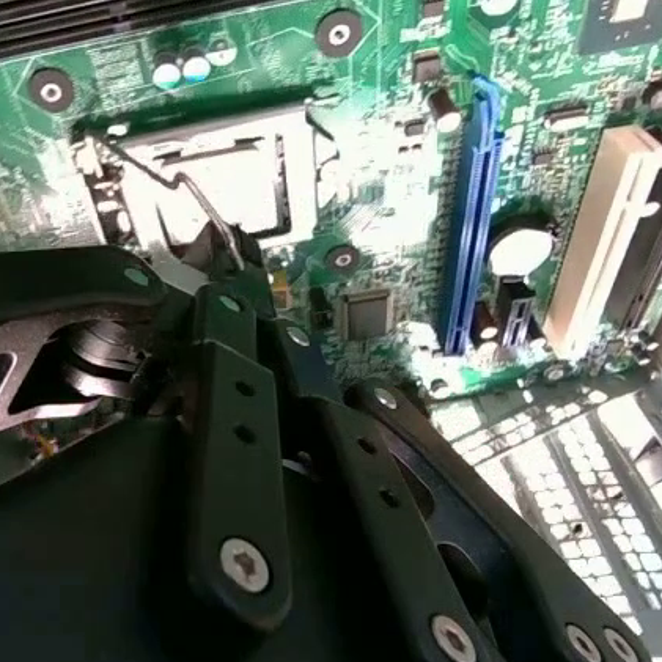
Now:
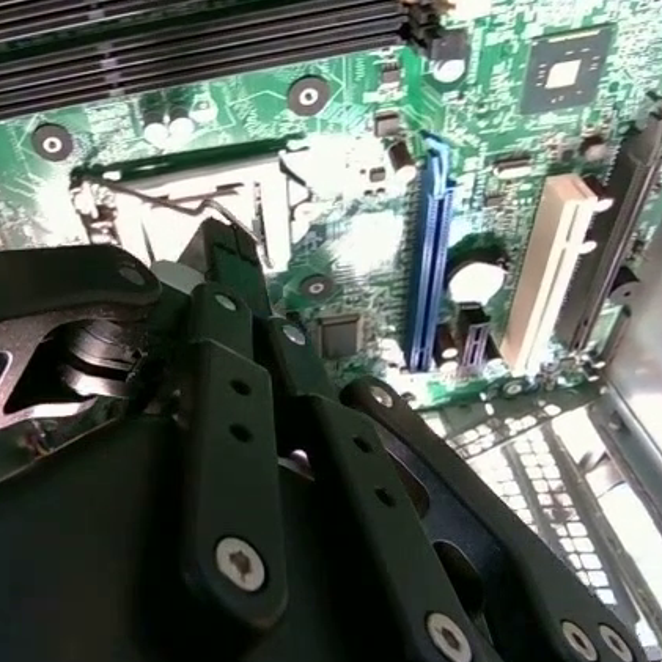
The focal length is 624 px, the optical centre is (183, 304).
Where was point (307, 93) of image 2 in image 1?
[338, 30]
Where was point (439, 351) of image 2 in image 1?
[477, 331]
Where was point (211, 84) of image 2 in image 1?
[230, 18]
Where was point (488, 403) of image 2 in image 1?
[526, 390]
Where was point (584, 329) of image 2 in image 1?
[638, 305]
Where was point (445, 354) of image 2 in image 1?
[484, 334]
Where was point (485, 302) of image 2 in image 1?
[528, 276]
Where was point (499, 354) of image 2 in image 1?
[542, 334]
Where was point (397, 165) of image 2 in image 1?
[437, 115]
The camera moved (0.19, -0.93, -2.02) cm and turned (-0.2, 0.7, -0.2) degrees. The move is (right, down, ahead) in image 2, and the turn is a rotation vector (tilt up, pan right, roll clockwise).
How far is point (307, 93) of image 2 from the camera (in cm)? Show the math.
Same point in image 1: (338, 30)
Lens distortion: small
Corrected for the turn = (338, 30) rotated by (0.2, -0.7, 0.2) degrees = (331, 29)
Shift in y = 29 - 93 = -64 px
Pixels from centre = 29 - 304 = -275 px
Depth = (focal length × move down - pixels from centre × move ahead) / shift = (624 × (-0.93) - (-275) × (-2.02)) / (-64) = (-580.32 - 555.5) / (-64) = -1135.82 / (-64) = 17.7 cm
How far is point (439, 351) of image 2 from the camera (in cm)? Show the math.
Same point in image 1: (477, 331)
Lens distortion: small
Corrected for the turn = (477, 331) rotated by (0.2, -0.7, 0.2) degrees = (468, 330)
Shift in x = 468 - 439 = 29 px
Pixels from centre = 468 - 183 = 285 px
Depth = (focal length × move right - pixels from centre × move ahead) / shift = (624 × 0.19 - 285 × (-2.02)) / 29 = (118.56 - (-575.7)) / 29 = 694.26 / 29 = 23.9 cm
